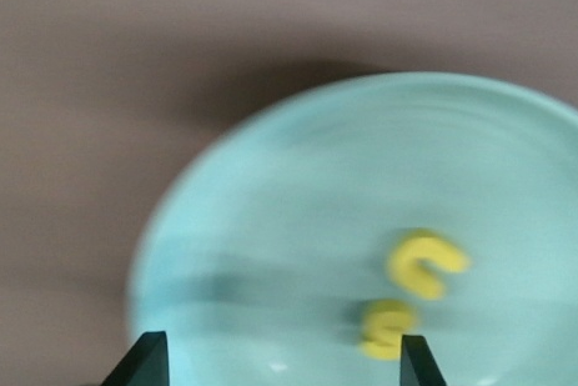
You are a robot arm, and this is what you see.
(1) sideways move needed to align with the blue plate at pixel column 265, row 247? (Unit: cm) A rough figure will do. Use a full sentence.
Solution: The sideways correction needed to align the end effector with the blue plate is 1 centimetre left.
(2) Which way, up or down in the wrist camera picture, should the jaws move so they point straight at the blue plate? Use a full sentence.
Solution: In the camera picture, the jaws need to travel toward the blue plate by going up.
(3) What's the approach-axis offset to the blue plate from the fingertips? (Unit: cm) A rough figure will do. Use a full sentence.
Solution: Depth-wise, along the approach, the blue plate lies in front of the fingers by 3 centimetres.
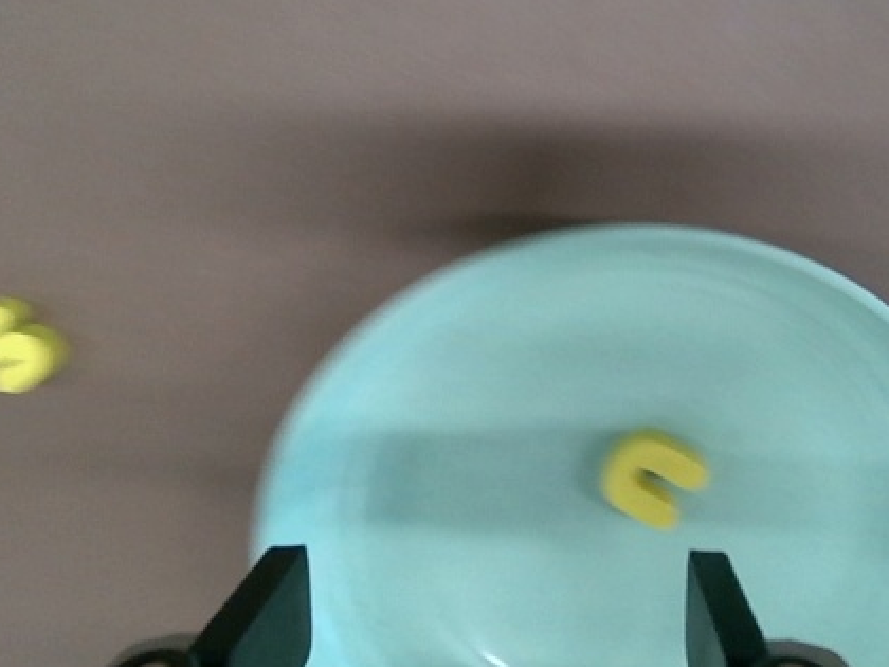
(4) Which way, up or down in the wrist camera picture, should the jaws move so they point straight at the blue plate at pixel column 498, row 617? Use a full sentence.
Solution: In the camera picture, the jaws need to travel toward the blue plate by going down.
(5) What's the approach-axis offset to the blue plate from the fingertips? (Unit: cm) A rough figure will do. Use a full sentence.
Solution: Depth-wise, along the approach, the blue plate lies in front of the fingers by 8 centimetres.
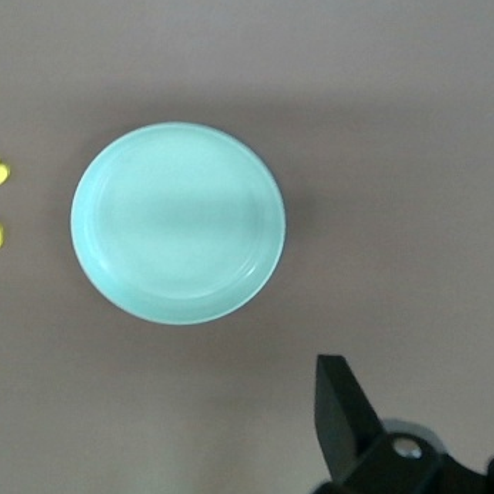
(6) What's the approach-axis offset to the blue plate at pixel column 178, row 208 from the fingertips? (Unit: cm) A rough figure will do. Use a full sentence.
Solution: Depth-wise, along the approach, the blue plate at pixel column 178, row 208 lies in front of the fingers by 37 centimetres.
